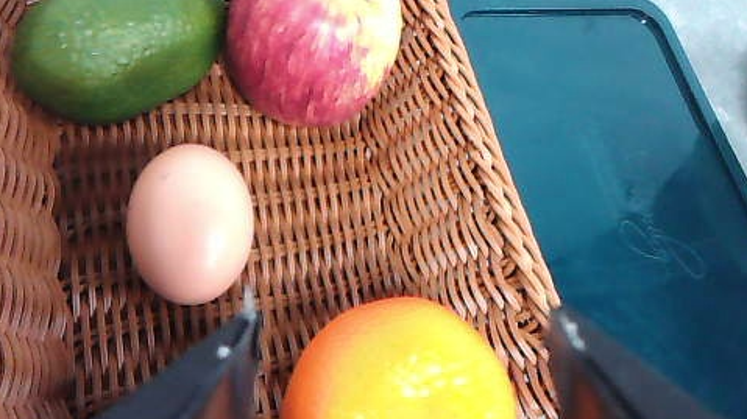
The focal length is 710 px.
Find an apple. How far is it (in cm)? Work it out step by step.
Pixel: (314, 36)
Endpoints: (229, 20), (399, 46)
Size in the image = sqrt((399 - 229)^2 + (46 - 20)^2) = 172 px
Real size ≈ 6.8 cm
Depth = focal length * real size / size in the image = 710 * 6.8 / 172 = 28.1 cm
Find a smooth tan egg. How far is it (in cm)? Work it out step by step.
Pixel: (189, 206)
Endpoints: (190, 145), (190, 304)
Size in the image = 304 - 145 = 159 px
Real size ≈ 5.7 cm
Depth = focal length * real size / size in the image = 710 * 5.7 / 159 = 25.5 cm
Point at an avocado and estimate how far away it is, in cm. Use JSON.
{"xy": [122, 36], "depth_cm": 25.6}
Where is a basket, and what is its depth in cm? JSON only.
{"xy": [389, 203], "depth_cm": 31.6}
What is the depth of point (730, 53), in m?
0.474
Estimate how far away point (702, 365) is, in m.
0.345
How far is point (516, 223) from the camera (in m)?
0.276
